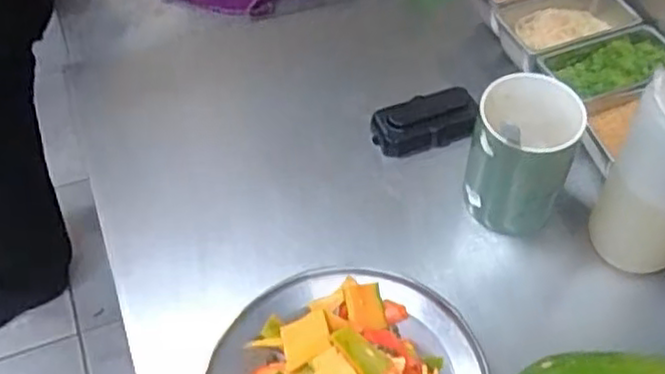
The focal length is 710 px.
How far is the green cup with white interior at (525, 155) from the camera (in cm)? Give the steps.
Edge pixels: (548, 76), (489, 231)
Real size ≈ 14.4 cm
Apparent size = √((548 - 489)² + (231 - 76)²) = 166 px
Depth = focal length × real size / apparent size = 710 × 14.4 / 166 = 61.6 cm
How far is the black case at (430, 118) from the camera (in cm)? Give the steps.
Edge pixels: (371, 137), (477, 108)
Real size ≈ 10.6 cm
Apparent size = √((477 - 371)² + (137 - 108)²) = 110 px
Depth = focal length × real size / apparent size = 710 × 10.6 / 110 = 68.4 cm
